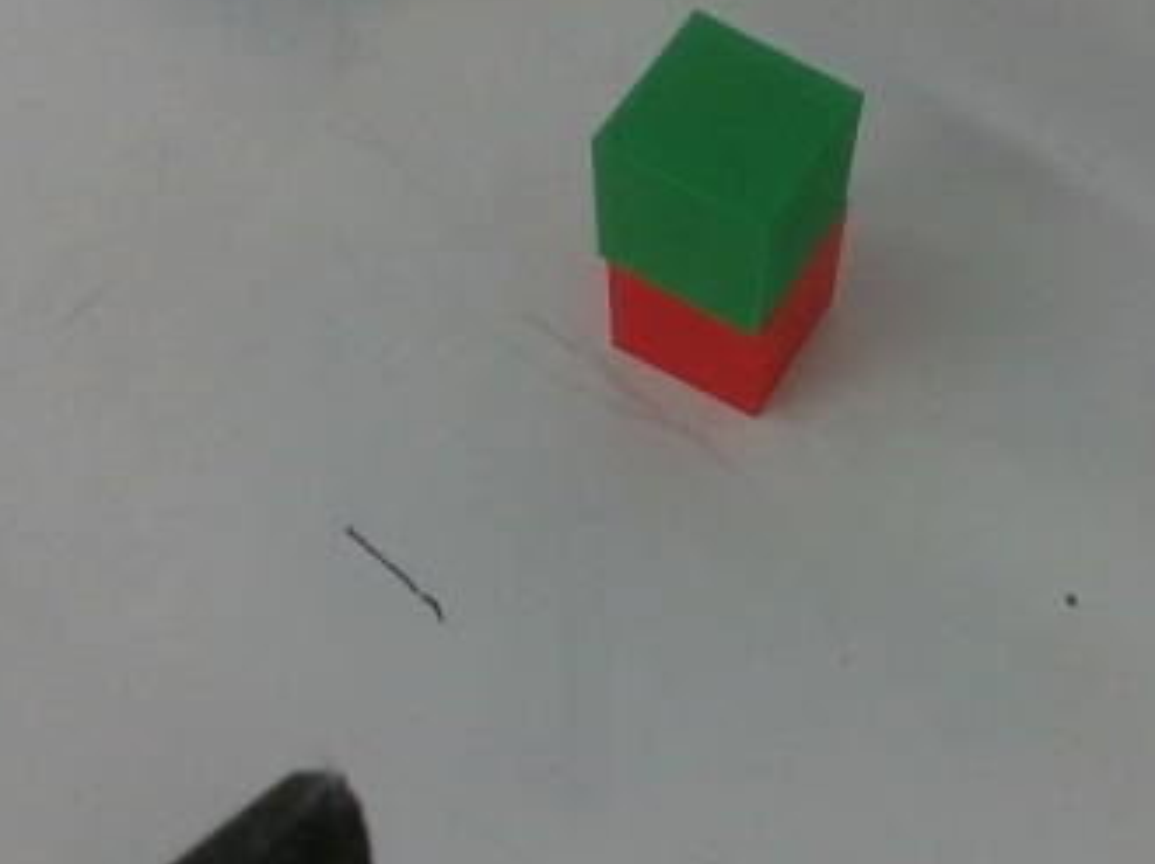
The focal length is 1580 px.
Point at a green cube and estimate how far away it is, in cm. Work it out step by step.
Position in the image: (729, 131)
Endpoints: (662, 284), (778, 52)
Span in the image = √((778 - 662)² + (284 - 52)²) = 259 px
Actual span ≈ 6.7 cm
Depth = focal length × actual span / span in the image = 1580 × 6.7 / 259 = 40.9 cm
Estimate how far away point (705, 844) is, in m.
0.406
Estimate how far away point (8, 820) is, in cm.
39.5
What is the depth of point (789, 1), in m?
0.544
